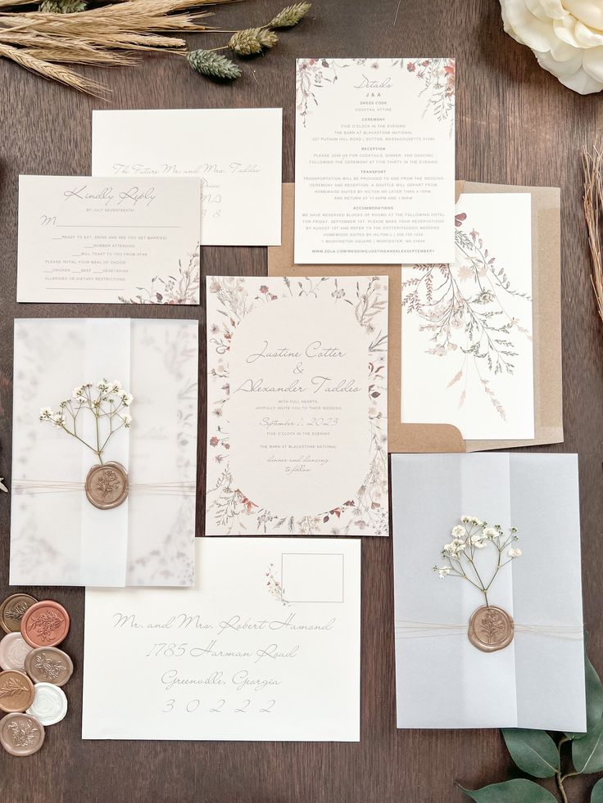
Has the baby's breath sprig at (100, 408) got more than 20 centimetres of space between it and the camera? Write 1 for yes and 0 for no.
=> 1
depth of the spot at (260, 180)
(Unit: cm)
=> That's 52.4 centimetres.
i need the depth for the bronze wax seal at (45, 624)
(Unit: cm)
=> Approximately 52.3 centimetres.
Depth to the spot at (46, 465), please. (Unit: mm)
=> That's 525 millimetres.
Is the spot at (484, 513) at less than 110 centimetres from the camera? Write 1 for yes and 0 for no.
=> 1
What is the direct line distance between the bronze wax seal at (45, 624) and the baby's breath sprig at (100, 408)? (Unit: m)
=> That's roughly 0.149 metres.
